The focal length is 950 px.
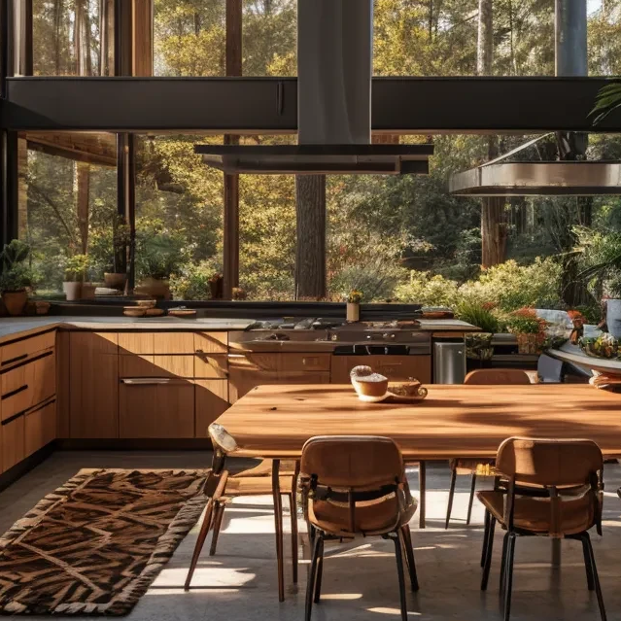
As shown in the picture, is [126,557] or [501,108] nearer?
[126,557]

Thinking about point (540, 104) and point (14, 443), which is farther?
point (540, 104)

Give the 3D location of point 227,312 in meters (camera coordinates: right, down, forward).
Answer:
(-0.68, 0.01, 7.81)

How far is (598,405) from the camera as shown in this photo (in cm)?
435

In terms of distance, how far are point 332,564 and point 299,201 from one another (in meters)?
6.50

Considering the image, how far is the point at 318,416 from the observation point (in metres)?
4.03

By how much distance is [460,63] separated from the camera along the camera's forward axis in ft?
37.8

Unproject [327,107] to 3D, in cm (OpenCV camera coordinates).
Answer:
(13, -155, 724)

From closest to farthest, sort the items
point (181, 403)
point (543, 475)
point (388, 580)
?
point (543, 475)
point (388, 580)
point (181, 403)

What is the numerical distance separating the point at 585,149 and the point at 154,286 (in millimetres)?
3653

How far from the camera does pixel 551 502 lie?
3.81m

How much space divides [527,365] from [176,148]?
182 inches

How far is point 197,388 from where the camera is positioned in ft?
23.1

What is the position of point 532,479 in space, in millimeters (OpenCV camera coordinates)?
(796, 607, 3564)

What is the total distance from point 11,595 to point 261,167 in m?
3.28

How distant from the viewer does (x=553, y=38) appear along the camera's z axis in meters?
9.16

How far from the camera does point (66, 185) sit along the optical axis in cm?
784

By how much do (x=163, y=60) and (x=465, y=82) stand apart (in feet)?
13.3

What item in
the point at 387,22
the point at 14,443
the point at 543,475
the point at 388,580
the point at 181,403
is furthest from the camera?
the point at 387,22

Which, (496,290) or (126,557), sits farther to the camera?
(496,290)

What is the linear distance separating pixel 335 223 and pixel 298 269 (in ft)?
8.90

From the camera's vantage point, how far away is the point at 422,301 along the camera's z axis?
9.97 metres

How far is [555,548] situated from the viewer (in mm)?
4514
